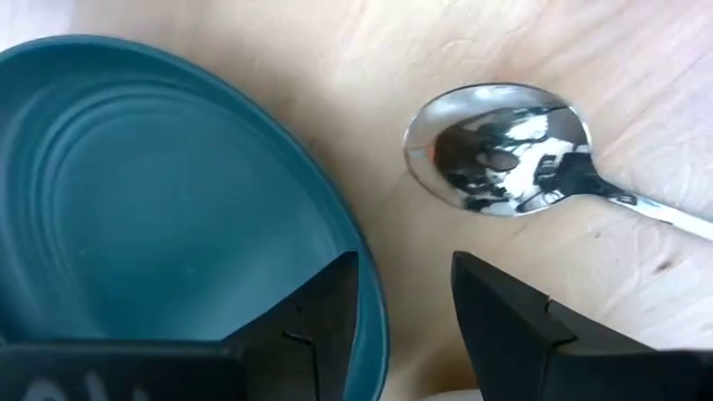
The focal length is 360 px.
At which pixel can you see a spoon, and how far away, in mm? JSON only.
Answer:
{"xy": [502, 150], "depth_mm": 104}

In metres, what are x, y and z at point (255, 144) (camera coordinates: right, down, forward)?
(-0.039, -0.023, 0.136)

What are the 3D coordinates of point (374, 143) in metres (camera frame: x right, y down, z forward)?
(0.005, -0.023, 0.134)

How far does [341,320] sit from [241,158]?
8.6 cm

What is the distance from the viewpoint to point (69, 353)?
3.6 centimetres

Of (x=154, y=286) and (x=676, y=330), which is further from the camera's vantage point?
(x=154, y=286)

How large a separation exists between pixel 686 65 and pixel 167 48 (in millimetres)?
175

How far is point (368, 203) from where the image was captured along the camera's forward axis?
14.2 centimetres

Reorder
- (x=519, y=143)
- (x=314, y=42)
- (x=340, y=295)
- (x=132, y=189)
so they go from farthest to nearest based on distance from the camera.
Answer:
(x=132, y=189), (x=314, y=42), (x=519, y=143), (x=340, y=295)

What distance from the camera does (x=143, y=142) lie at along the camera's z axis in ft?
0.473

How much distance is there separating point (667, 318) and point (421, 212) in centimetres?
9.8

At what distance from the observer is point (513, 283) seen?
7.9 cm

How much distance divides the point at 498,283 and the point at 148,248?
151 millimetres

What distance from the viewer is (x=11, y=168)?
15.1 centimetres

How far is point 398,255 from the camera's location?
0.147 m

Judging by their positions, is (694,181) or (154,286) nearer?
(694,181)

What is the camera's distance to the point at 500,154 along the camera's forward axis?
4.11 inches

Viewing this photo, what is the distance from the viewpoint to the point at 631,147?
0.382ft
